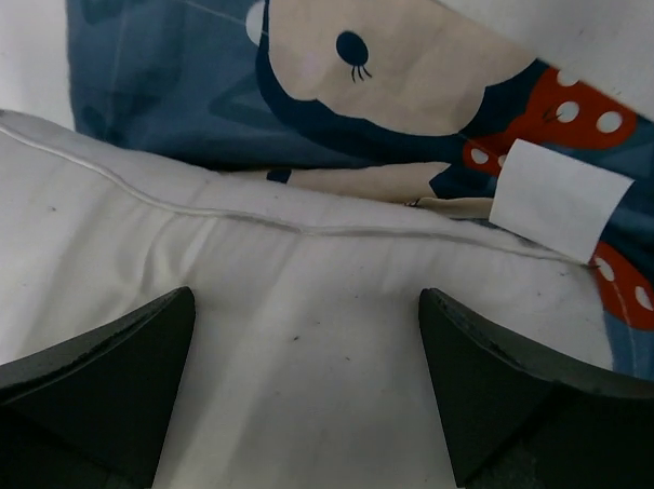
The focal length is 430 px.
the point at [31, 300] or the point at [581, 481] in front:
The point at [581, 481].
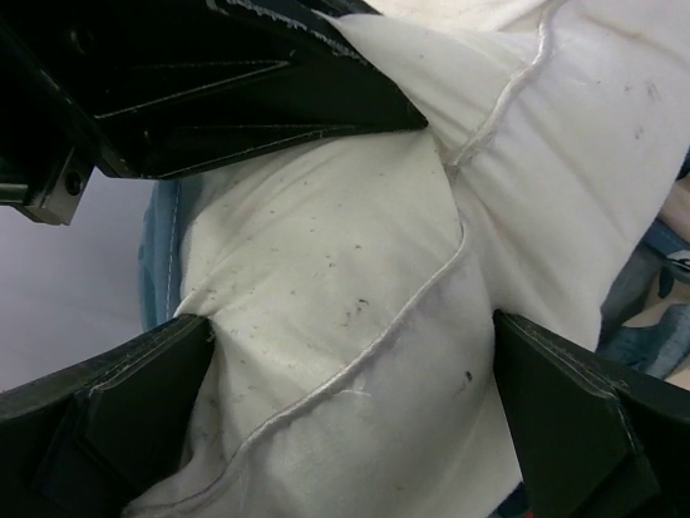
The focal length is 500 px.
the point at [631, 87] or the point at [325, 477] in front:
The point at [325, 477].
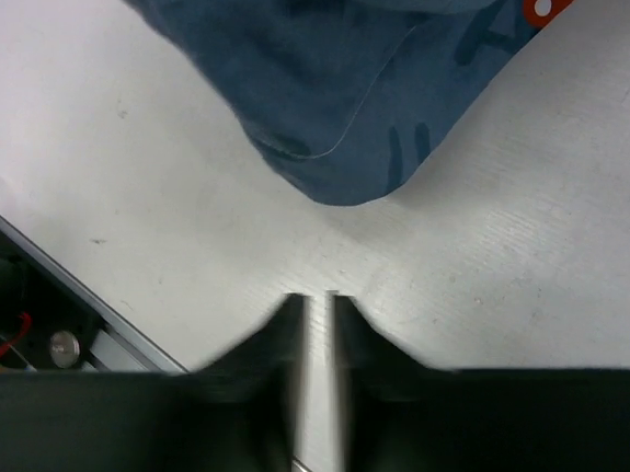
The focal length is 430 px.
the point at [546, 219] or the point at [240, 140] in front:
The point at [546, 219].
